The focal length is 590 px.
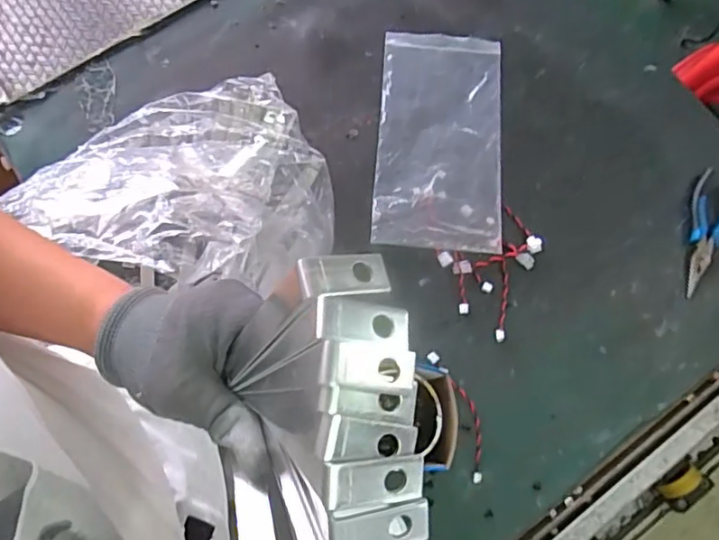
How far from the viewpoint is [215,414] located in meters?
0.281

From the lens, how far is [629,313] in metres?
0.707

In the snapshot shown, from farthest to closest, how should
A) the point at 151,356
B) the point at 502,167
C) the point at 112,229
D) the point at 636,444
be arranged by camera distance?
1. the point at 502,167
2. the point at 636,444
3. the point at 112,229
4. the point at 151,356

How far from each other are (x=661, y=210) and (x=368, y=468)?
67.0 centimetres

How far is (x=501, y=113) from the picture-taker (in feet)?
2.519

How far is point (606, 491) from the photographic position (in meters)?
0.649

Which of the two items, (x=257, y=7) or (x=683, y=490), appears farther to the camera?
(x=257, y=7)

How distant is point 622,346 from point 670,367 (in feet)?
0.185

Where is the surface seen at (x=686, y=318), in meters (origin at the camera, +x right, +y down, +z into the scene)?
(0.376, 0.056, 0.715)

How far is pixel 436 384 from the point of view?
571 mm

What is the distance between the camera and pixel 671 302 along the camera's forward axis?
0.715 metres

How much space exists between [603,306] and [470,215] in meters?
0.184

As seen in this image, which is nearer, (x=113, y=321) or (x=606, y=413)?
(x=113, y=321)

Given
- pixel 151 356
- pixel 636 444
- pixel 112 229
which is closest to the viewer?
pixel 151 356

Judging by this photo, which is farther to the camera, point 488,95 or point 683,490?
point 488,95

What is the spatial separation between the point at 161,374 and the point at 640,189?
0.661m

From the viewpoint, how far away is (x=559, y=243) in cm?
72.3

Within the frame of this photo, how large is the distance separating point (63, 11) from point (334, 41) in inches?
46.37

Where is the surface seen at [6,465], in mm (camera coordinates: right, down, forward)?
(-132, 73, 211)

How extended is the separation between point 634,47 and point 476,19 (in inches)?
8.23

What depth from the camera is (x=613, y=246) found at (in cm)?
72.8

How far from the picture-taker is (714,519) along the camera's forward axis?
72.8 cm

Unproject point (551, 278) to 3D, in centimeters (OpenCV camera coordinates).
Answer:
(22.3, 1.0, 71.0)
